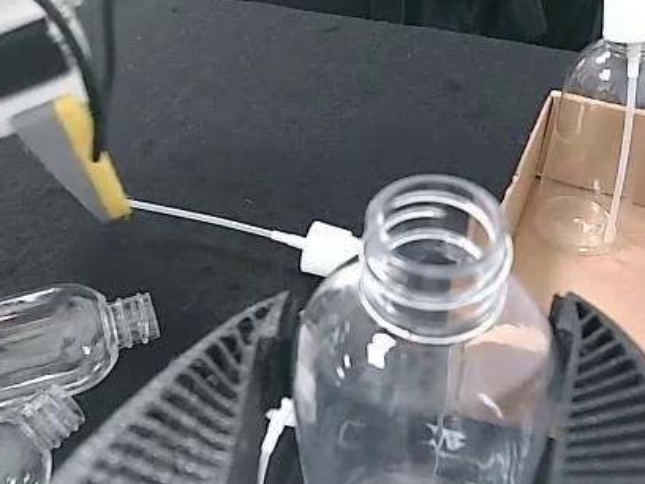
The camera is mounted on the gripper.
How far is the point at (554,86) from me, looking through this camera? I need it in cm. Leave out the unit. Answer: 42.6
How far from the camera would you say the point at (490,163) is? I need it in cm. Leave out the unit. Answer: 37.7
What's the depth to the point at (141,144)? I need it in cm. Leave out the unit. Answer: 40.0
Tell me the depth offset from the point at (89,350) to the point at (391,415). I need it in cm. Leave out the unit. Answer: -18.6
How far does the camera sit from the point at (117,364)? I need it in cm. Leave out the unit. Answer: 30.1
